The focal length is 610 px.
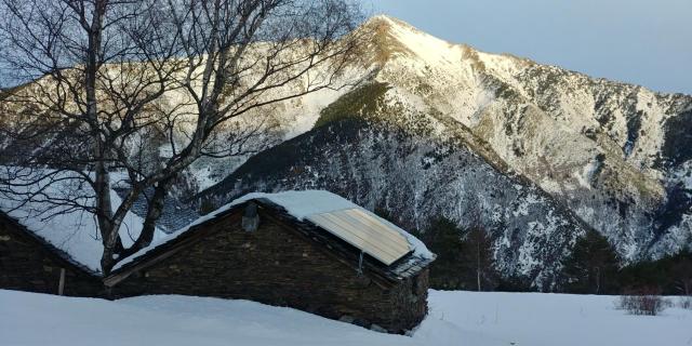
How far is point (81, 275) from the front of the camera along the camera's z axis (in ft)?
50.0

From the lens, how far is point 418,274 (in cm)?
1400

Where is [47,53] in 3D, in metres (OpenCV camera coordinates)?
(-5.75, -2.30, 11.76)

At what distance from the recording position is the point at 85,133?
12.4 metres

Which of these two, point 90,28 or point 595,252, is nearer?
point 90,28

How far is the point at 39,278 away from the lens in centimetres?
1511

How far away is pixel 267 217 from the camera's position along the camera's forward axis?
12.1 meters

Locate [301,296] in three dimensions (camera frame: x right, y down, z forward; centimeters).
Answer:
(-87, 240, 1184)

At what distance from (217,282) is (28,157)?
183 inches

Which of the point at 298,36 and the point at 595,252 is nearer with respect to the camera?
the point at 298,36

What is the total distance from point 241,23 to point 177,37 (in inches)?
54.8

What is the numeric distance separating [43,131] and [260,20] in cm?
482

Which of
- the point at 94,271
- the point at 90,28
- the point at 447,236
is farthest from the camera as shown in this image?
the point at 447,236

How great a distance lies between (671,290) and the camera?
41.9 meters

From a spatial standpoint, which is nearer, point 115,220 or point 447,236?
point 115,220

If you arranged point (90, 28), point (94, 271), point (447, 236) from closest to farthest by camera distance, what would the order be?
1. point (90, 28)
2. point (94, 271)
3. point (447, 236)

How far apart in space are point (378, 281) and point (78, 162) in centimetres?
647

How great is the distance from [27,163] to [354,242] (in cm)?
651

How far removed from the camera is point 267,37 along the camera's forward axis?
43.9 feet

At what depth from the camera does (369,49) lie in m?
14.5

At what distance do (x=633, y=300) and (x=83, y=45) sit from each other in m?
19.7

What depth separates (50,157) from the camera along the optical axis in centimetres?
1209

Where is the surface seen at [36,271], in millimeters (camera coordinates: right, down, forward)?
(-7662, 2447, 15133)
